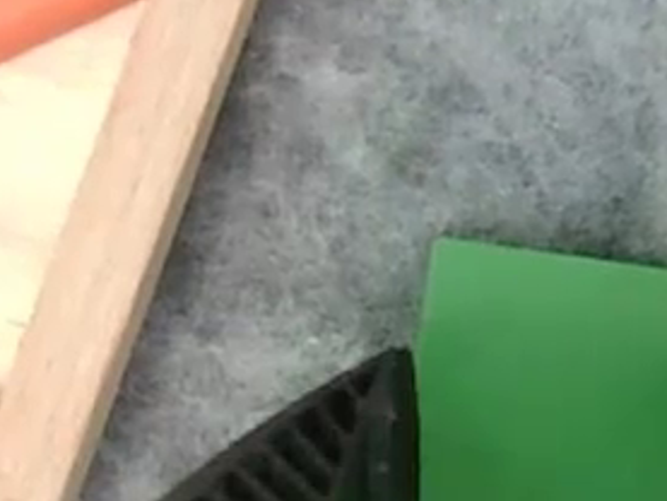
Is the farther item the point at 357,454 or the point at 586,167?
the point at 586,167

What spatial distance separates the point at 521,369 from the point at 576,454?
0.039ft

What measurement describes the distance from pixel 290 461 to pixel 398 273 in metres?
0.037

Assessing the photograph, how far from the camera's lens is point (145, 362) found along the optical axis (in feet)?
0.465

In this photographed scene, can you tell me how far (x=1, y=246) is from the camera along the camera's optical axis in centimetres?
14.0

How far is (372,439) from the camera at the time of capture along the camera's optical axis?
113 mm

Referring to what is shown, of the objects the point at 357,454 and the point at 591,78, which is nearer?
the point at 357,454

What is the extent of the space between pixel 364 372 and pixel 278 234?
0.084ft

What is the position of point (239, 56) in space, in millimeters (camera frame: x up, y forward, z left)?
(24, 139, 12)

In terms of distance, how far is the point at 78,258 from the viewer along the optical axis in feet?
0.434

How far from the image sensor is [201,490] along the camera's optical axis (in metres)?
0.101

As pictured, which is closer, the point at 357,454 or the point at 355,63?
the point at 357,454

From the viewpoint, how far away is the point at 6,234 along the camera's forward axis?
14.0 cm

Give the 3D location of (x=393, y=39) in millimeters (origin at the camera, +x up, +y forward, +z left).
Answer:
(27, 138, -8)

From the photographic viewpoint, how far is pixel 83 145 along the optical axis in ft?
0.456

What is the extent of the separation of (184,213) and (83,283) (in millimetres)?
16

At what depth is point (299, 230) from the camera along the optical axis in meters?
0.140

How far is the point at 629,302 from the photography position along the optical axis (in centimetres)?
12.7

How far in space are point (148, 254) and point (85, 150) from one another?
0.055 feet

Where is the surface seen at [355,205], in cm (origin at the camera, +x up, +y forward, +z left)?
(0.6, 13.9, -0.3)

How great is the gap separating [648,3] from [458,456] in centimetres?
6.2
